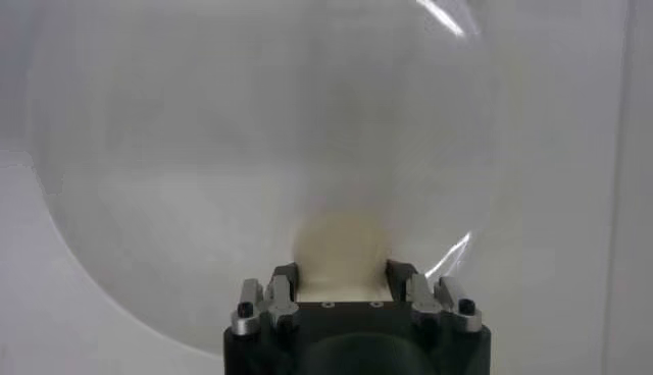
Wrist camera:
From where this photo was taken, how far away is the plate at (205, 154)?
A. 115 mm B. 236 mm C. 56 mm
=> B. 236 mm
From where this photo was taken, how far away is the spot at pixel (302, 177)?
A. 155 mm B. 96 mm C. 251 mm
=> C. 251 mm
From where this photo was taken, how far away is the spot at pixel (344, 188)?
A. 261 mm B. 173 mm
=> A. 261 mm
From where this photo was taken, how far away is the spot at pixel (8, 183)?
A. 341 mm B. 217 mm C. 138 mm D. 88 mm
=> B. 217 mm
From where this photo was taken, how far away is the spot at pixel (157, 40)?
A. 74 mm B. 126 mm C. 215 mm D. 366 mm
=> C. 215 mm
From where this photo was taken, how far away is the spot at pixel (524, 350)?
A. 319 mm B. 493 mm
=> A. 319 mm
